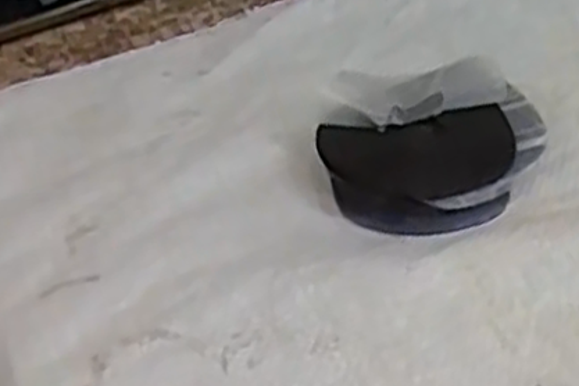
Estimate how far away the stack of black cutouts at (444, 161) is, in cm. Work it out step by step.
Endpoints: (320, 159), (545, 130)
True size ≈ 9.8 cm
Size in the image = √((545 - 320)² + (159 - 130)²) = 227 px
Focal length ≈ 950 px
Depth = focal length · true size / size in the image = 950 · 9.8 / 227 = 41.0 cm
